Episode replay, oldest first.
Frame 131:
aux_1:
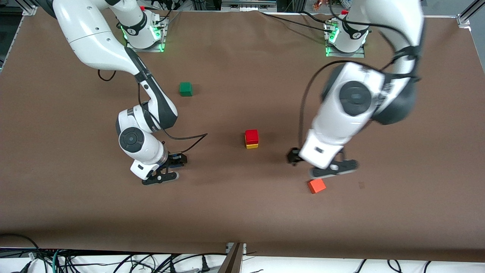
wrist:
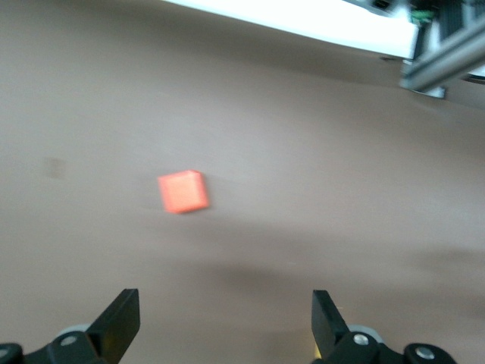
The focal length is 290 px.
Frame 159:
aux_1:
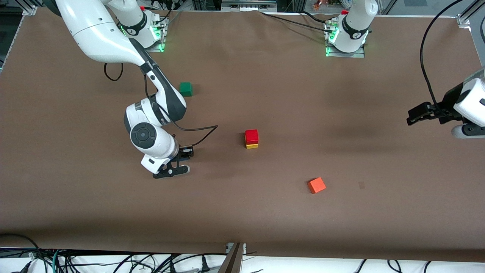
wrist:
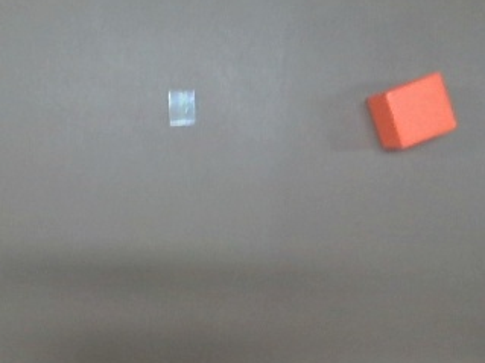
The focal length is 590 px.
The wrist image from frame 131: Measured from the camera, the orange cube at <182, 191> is 394 millimeters away.
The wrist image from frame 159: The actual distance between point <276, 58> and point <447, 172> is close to 191 millimeters.
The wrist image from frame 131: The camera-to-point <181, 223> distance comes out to 443 millimeters.
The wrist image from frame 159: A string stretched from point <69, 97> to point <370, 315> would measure 348 millimeters.
